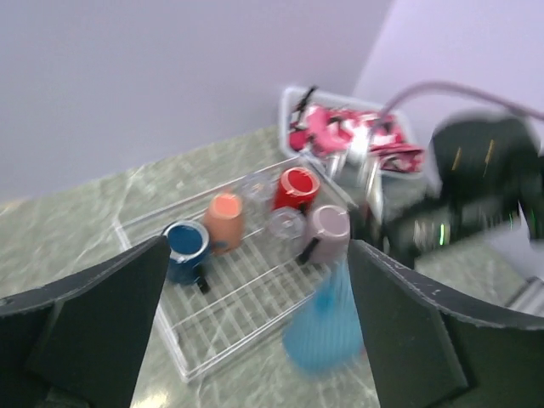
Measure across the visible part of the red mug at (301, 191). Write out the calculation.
True span ≈ 7.8 cm
Opposite edges: (278, 186), (317, 195)
Span in the image = √((317 − 278)² + (195 − 186)²) = 40 px
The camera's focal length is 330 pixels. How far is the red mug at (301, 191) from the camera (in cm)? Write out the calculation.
Distance = focal length × true span ÷ span in the image = 330 × 7.8 ÷ 40 = 64.3 cm
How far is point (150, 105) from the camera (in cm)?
67.4
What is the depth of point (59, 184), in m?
0.689
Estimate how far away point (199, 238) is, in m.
0.541
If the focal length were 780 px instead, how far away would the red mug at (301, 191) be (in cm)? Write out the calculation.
Distance = focal length × true span ÷ span in the image = 780 × 7.8 ÷ 40 = 152.1 cm
